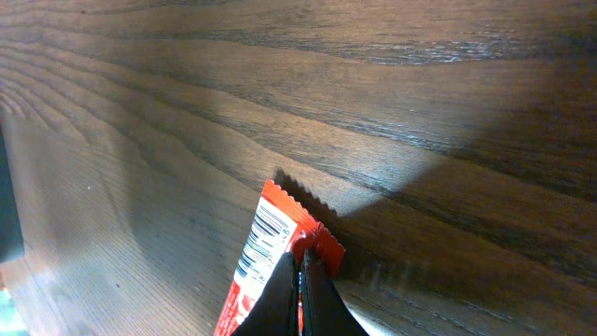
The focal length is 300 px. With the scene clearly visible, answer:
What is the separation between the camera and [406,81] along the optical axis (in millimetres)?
70

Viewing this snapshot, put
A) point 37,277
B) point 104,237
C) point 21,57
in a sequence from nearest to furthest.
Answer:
point 104,237 < point 21,57 < point 37,277

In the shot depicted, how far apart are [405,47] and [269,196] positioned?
0.060 metres

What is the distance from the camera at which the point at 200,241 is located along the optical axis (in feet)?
0.450

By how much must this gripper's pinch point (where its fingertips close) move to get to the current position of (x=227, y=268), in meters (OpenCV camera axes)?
(-0.029, 0.008, 0.033)

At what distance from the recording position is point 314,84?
8.5cm

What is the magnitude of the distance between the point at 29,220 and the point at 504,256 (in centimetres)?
50.4

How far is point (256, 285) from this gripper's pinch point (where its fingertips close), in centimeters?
2.2

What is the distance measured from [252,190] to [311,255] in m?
0.034

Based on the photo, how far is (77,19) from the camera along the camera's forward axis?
0.595 feet

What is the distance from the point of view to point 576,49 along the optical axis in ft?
0.169

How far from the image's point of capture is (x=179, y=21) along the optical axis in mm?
119

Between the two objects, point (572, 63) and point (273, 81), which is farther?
point (273, 81)

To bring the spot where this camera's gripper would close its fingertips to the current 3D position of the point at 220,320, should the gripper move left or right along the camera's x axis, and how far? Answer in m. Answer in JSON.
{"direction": "left", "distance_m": 0.031}

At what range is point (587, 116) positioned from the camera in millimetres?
52

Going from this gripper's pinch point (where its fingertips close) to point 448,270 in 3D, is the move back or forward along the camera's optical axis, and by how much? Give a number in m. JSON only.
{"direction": "back", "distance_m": 0.024}

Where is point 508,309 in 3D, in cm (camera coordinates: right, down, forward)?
(4.6, 3.1, 6.5)

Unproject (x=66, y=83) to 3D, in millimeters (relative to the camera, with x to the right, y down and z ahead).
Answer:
(-162, -59, 212)

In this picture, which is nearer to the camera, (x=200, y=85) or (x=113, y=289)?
(x=200, y=85)

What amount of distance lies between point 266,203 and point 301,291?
0.102ft

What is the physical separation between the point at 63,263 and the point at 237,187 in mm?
307

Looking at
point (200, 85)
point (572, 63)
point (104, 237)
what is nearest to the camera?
point (572, 63)

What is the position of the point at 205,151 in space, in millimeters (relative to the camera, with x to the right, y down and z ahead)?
(-37, -6, 123)

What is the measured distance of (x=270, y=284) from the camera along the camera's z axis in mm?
71

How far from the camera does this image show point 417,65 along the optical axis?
0.222ft

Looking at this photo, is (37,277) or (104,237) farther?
(37,277)

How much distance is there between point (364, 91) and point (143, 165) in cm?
13.0
